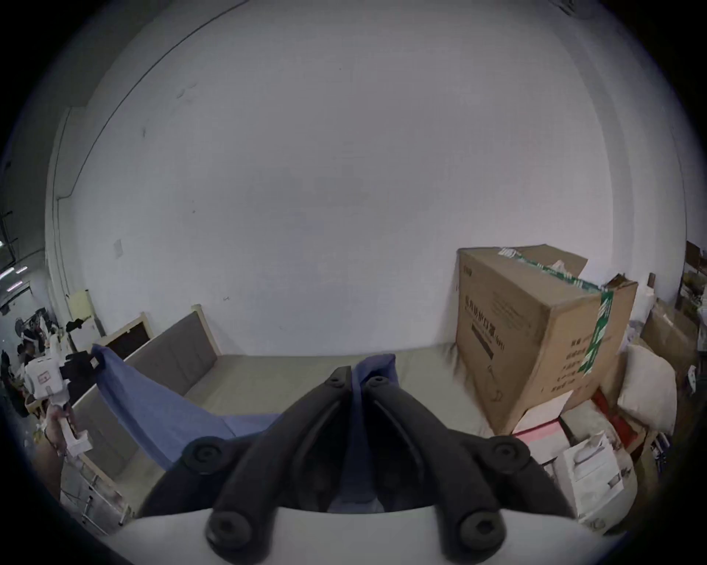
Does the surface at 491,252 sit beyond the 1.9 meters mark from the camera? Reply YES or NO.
NO
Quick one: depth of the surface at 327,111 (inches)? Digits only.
28.4
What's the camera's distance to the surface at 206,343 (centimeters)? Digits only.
110.0
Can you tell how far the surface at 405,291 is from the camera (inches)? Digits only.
37.8
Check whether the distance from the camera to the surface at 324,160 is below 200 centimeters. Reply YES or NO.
YES
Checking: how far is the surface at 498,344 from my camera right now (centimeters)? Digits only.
55.0
